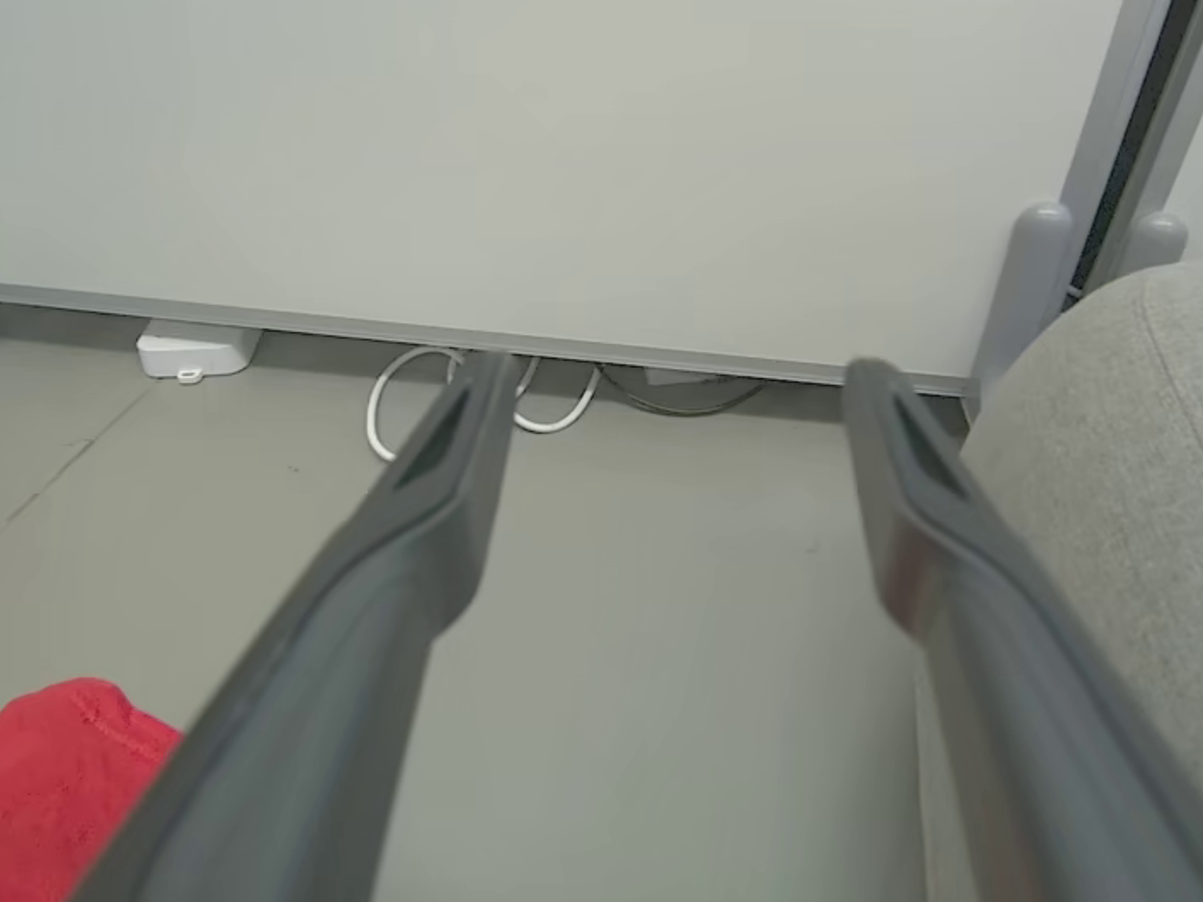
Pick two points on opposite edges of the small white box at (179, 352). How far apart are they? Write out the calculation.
Physical size ≈ 9.6 cm
Edge pixels: (139, 348), (249, 359)
Size in the image = √((249 - 139)² + (359 - 348)²) = 111 px
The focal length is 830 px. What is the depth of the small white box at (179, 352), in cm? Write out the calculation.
Distance = focal length × physical size / size in the image = 830 × 9.6 / 111 = 71.8 cm
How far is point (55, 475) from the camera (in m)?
0.655
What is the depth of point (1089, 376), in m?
0.309
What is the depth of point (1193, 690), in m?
0.201
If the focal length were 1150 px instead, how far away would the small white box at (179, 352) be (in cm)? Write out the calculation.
Distance = focal length × physical size / size in the image = 1150 × 9.6 / 111 = 99.5 cm
